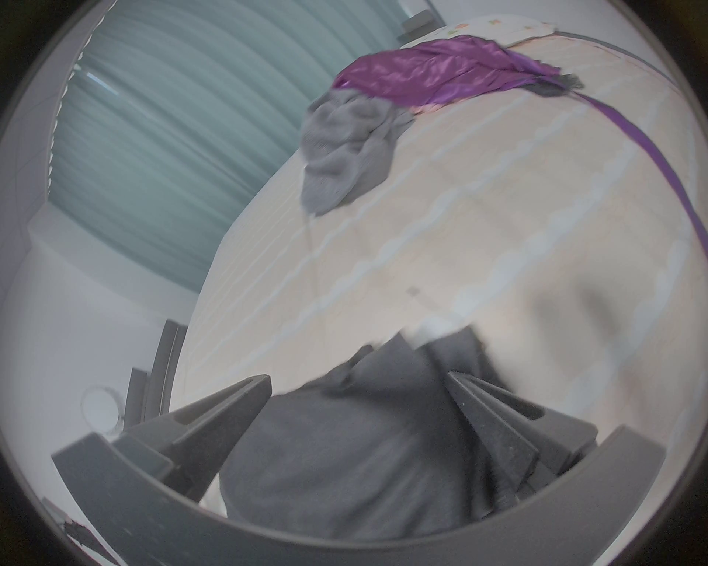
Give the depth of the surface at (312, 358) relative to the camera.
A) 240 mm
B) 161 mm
B)
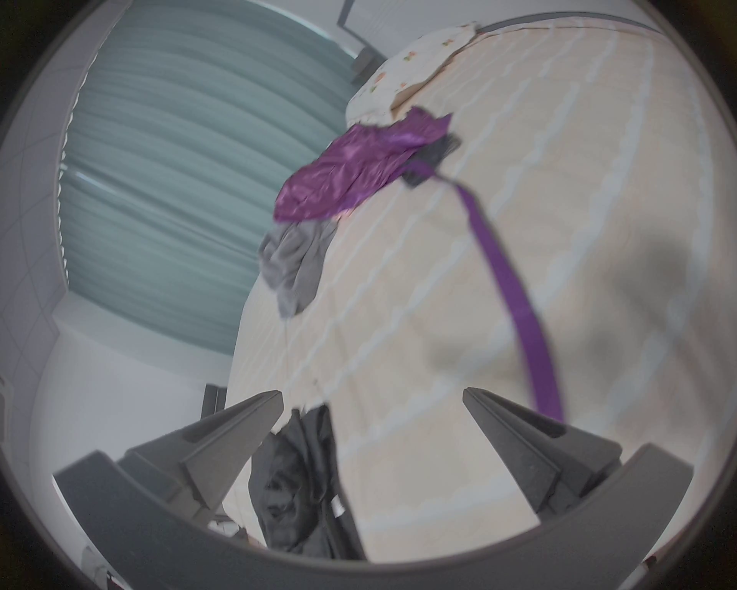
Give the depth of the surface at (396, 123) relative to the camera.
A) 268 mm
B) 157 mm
A)
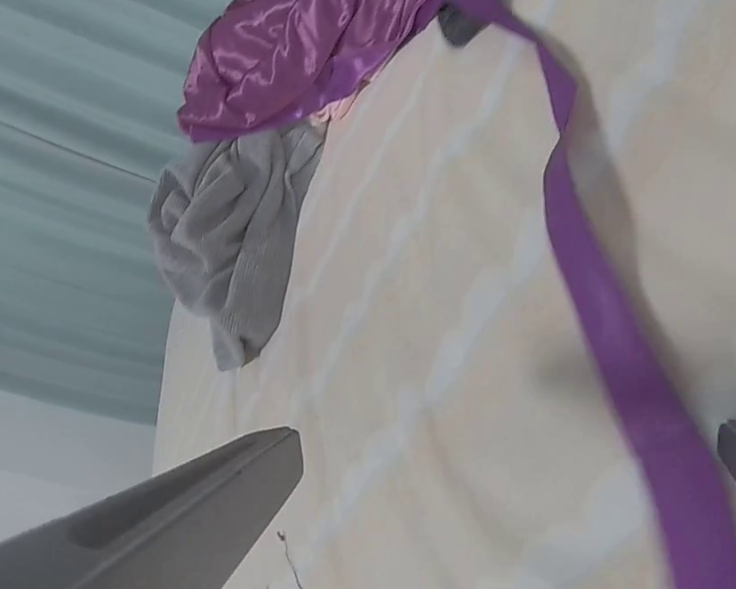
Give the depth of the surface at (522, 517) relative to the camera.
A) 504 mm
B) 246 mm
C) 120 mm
C)
